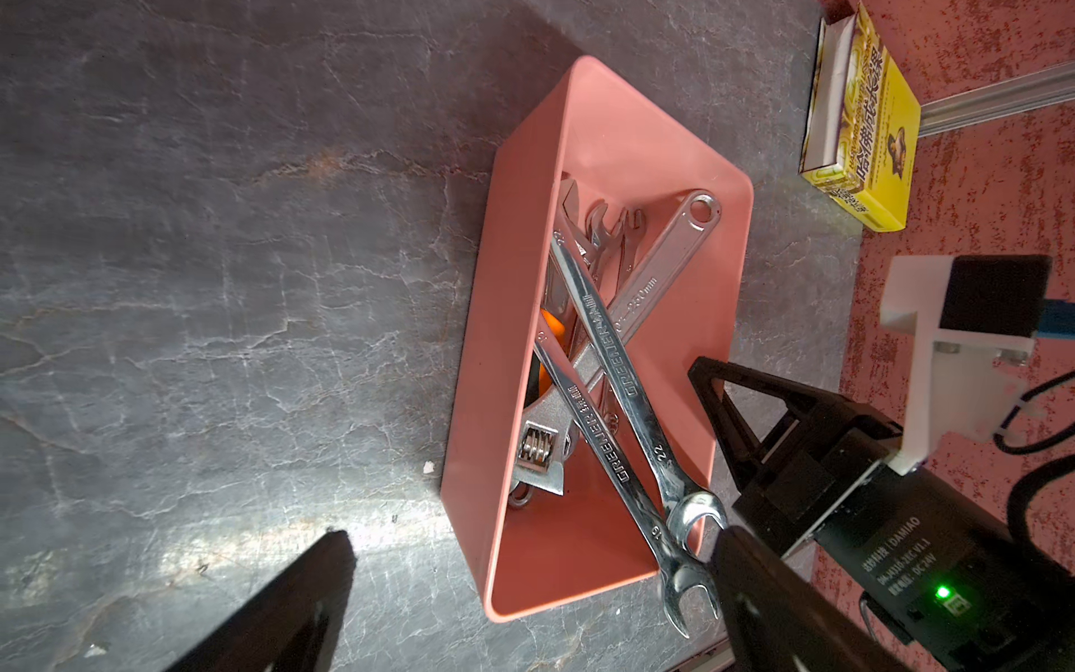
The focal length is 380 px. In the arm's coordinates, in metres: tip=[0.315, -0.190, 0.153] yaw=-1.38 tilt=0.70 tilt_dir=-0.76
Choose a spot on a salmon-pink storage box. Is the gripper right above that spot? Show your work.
Salmon-pink storage box: at (554, 551)
Spot straight below the gripper: (390, 409)
Error right in the picture: about 0.077 m
Error up in the picture: about -0.080 m
Picture right, in the arm's axes = (cos(yaw), sin(yaw)) = (cos(-1.38), sin(-1.38)) = (0.190, -0.982)
Picture up, in the arm's axes = (-sin(yaw), cos(yaw)) = (0.982, 0.190)
Move = error right * picture right + error up * picture up = 0.077 * (0.190, -0.982) + (-0.080) * (0.982, 0.190) = (-0.064, -0.091) m
Target = tip + move = (0.315, -0.190) + (-0.064, -0.091) = (0.251, -0.281) m
Length of the move = sqrt((-0.064)^2 + (-0.091)^2) = 0.111 m
Lined up (within 0.02 m)? 0.111 >= 0.02, so no
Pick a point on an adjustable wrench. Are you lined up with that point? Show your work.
Adjustable wrench: at (546, 416)
Spot straight below the gripper: (390, 409)
Error right in the picture: about 0.085 m
Error up in the picture: about -0.010 m
Picture right, in the arm's axes = (cos(yaw), sin(yaw)) = (cos(-1.38), sin(-1.38)) = (0.190, -0.982)
Picture up, in the arm's axes = (-sin(yaw), cos(yaw)) = (0.982, 0.190)
Move = error right * picture right + error up * picture up = 0.085 * (0.190, -0.982) + (-0.010) * (0.982, 0.190) = (0.006, -0.085) m
Target = tip + move = (0.315, -0.190) + (0.006, -0.085) = (0.321, -0.275) m
Length of the move = sqrt(0.006^2 + (-0.085)^2) = 0.085 m
Lined up (within 0.02 m)? 0.085 >= 0.02, so no
